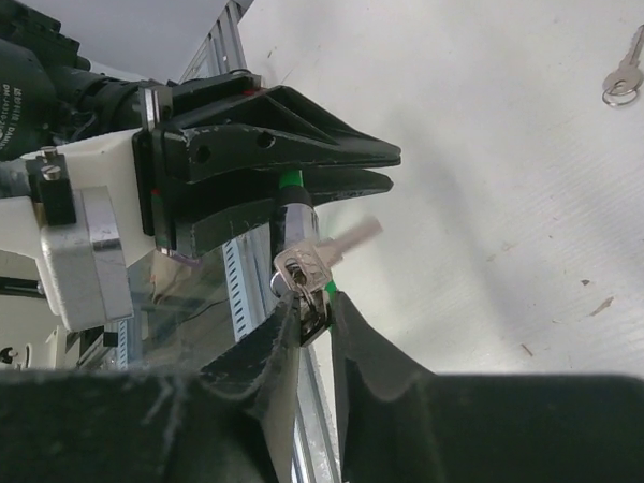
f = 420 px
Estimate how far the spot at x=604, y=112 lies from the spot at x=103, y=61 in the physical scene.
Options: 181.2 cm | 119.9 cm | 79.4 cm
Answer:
79.4 cm
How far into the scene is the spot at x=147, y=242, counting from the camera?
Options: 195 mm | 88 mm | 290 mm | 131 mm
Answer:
195 mm
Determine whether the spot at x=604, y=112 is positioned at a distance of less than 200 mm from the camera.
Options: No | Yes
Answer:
No
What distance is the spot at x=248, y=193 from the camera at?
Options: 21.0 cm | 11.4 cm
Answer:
21.0 cm
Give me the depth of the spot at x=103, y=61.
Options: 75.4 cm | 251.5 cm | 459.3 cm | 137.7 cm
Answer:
75.4 cm
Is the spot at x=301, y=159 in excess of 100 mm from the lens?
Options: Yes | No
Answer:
Yes
